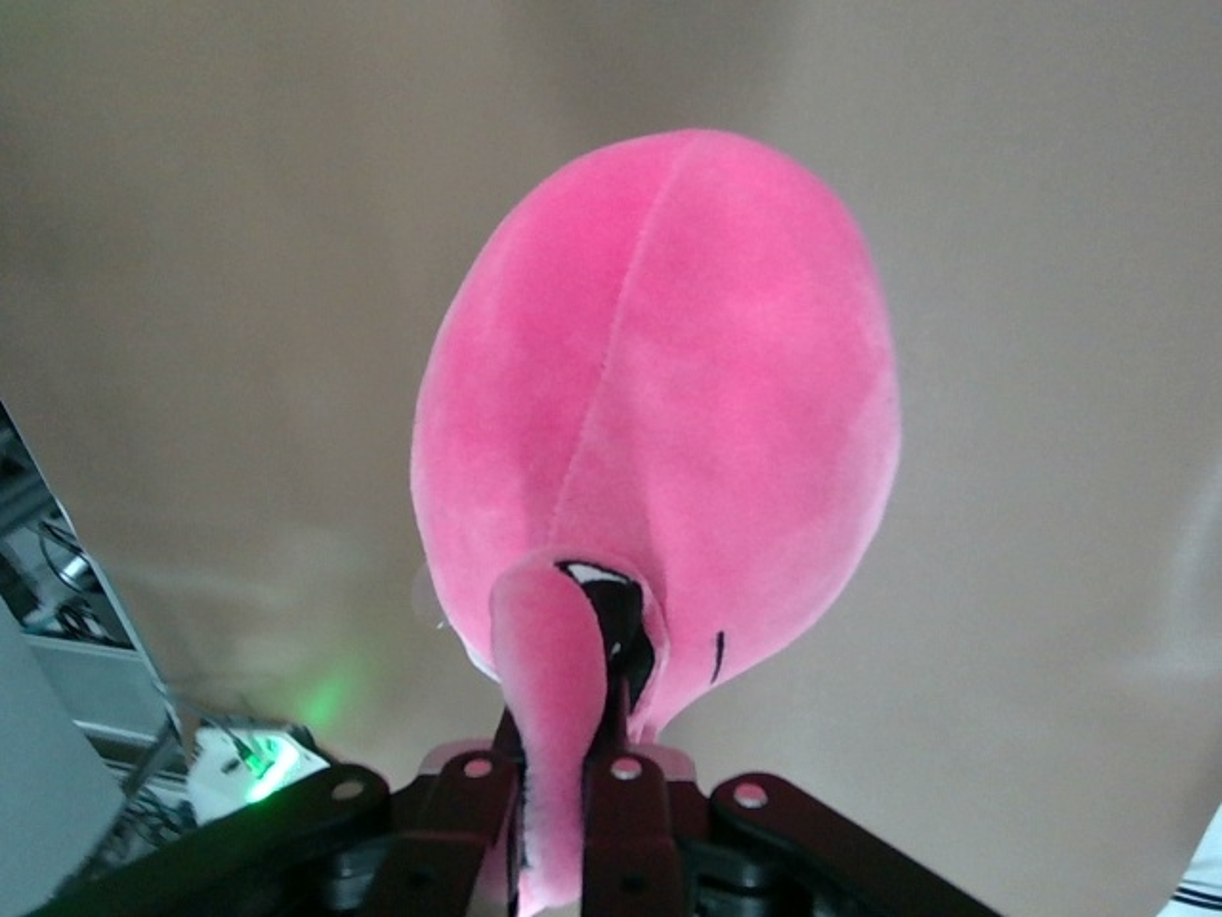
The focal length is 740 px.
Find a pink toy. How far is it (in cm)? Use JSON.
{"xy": [659, 405], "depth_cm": 17.6}
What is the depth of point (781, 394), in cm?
18.7
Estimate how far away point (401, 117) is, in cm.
50.5
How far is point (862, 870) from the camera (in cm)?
9.4
